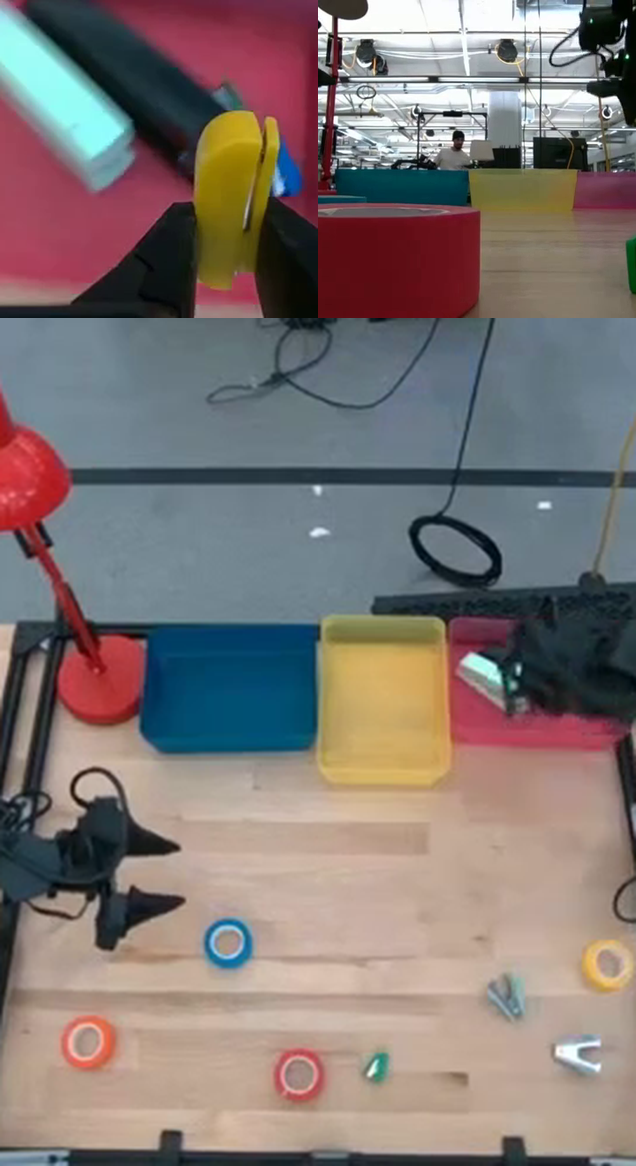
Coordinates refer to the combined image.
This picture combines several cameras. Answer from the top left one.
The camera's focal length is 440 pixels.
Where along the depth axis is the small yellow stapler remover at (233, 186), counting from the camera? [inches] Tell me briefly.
The depth of the small yellow stapler remover at (233, 186) is 3.4 inches.
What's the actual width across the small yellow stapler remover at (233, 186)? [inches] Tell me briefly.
The physical width of the small yellow stapler remover at (233, 186) comes out to 0.6 inches.
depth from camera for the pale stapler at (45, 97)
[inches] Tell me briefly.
The camera sees the pale stapler at (45, 97) at a depth of 9.0 inches.
